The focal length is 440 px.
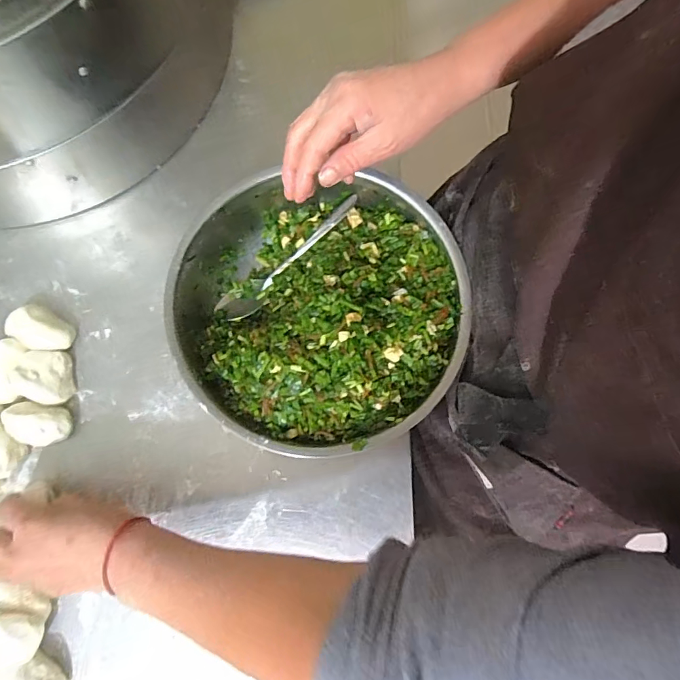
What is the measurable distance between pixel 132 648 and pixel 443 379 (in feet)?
1.211

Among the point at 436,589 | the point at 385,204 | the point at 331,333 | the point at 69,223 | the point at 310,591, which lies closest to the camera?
the point at 436,589

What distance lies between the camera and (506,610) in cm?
18.1

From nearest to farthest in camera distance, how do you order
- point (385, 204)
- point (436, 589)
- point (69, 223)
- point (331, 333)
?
point (436, 589) < point (331, 333) < point (385, 204) < point (69, 223)

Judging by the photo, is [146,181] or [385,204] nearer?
[385,204]

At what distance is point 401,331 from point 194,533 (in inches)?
10.63

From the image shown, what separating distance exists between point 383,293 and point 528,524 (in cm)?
23.1

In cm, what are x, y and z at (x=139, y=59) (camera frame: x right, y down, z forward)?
(-18.1, -25.3, 39.8)

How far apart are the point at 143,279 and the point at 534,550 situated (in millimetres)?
421

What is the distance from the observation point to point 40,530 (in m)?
0.325

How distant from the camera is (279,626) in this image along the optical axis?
250 mm

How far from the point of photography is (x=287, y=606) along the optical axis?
0.854ft

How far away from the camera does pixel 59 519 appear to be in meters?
0.332

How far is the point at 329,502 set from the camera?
0.420 metres

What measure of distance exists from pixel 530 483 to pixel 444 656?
0.685 feet

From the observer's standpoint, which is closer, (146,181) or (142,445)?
(142,445)

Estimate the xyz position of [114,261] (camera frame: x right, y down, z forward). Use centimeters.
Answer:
(-23.6, -8.3, 46.0)

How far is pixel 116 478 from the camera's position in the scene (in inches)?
16.57

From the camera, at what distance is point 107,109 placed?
38.5cm

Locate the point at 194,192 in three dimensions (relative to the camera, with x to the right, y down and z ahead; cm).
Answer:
(-16.0, -16.3, 48.5)

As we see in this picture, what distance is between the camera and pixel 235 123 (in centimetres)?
50.4

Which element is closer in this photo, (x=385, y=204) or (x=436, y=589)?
(x=436, y=589)

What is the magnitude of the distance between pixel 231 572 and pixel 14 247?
40.8cm
